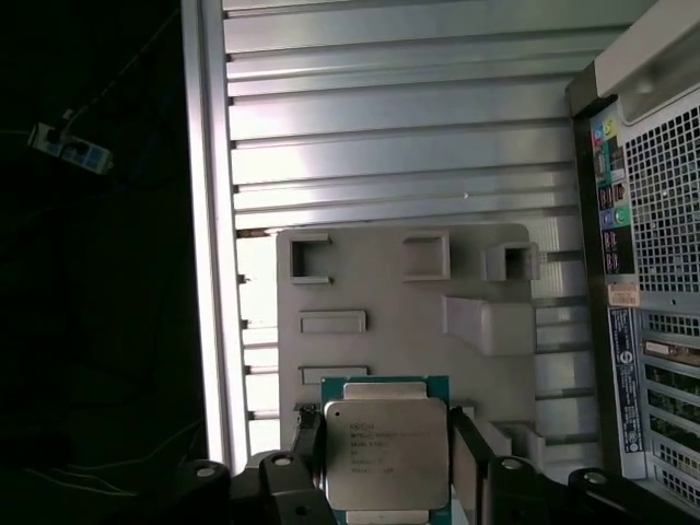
The distance from the camera to the spot at pixel x=661, y=95 is 28.4 cm.
Of the pair the spot at pixel x=434, y=430 and the spot at pixel x=290, y=416, the one farther out is the spot at pixel x=290, y=416.
Relative to the camera, the spot at pixel x=570, y=171 sits at a depth of 37.7 cm.
The spot at pixel x=649, y=296 sits 30.6 cm from the camera.
